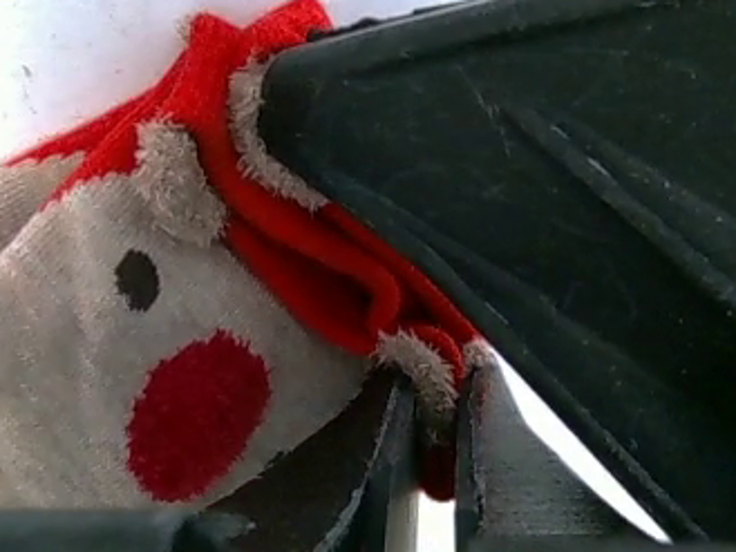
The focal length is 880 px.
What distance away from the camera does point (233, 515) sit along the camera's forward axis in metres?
0.081

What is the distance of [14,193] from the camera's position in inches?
4.36

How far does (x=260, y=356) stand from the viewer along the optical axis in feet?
0.426

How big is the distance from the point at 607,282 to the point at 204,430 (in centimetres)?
6.4

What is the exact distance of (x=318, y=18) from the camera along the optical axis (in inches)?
4.86

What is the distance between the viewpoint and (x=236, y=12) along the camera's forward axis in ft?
0.399

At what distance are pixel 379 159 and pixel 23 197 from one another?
44mm

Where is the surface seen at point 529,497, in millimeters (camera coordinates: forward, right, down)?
(84, 16, 21)

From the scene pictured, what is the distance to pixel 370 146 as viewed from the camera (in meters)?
0.101

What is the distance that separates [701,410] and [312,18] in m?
0.074

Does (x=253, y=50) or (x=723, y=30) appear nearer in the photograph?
(x=723, y=30)

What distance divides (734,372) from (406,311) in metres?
0.056

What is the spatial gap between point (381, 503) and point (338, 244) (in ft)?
0.155

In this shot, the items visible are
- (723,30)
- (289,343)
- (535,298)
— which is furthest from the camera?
(289,343)

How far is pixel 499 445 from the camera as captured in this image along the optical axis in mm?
99

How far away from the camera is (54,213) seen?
0.110 m

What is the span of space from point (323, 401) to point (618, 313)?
59mm

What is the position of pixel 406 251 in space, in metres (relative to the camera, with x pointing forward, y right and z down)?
(0.104, 0.005, -0.003)

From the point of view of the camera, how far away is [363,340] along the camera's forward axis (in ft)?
0.436

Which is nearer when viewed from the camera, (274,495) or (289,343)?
(274,495)

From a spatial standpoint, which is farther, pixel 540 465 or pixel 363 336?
pixel 363 336

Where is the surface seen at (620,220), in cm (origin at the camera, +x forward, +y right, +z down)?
(8.6, 2.6, -0.6)

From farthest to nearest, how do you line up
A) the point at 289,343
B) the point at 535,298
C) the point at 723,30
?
1. the point at 289,343
2. the point at 535,298
3. the point at 723,30
